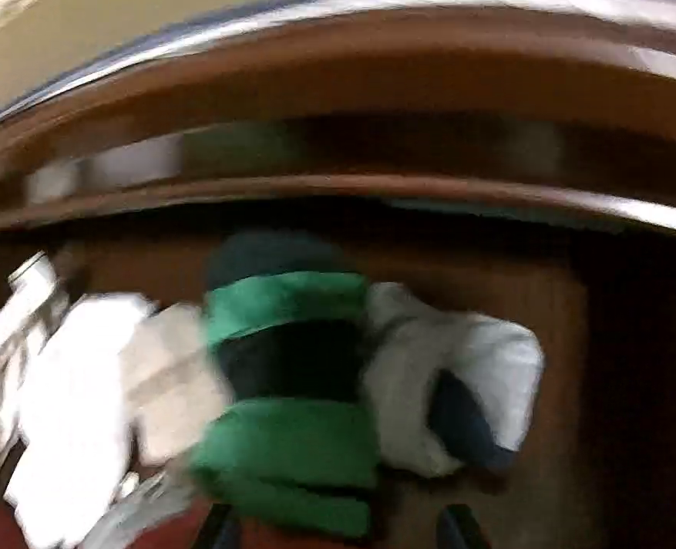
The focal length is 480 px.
Input: Find the distance between the green roll at (290, 456) and the camera. (in metres) No need to be exact. Just the number.
Output: 0.14
Input: Report the depth difference of the spot at (5, 284) with respect to the spot at (583, 293). (in metres) No need to be exact. Just the number.
Output: 0.13
Input: Where along the depth axis is the spot at (416, 491), counting from the camera? (in metres) No need to be exact. Just the number.
Output: 0.15
Input: dist the spot at (535, 320) to the green roll at (290, 456)? (in metres) No need to be exact. Just the number.
Output: 0.11
Input: For this image, determine the depth of the spot at (597, 312). (in metres) No need to be exact. Just the number.
Output: 0.17
Input: Find the depth of the spot at (535, 320). (in metres) No need to be exact. Just the number.
Output: 0.18
Input: Check if the spot at (231, 510) is closer to camera than the spot at (33, 428). Reply YES or NO.
Output: YES
Input: Could you work out the distance between the spot at (583, 293) and the spot at (231, 510)? (in metres) No need to be exact. Just the number.
Output: 0.16
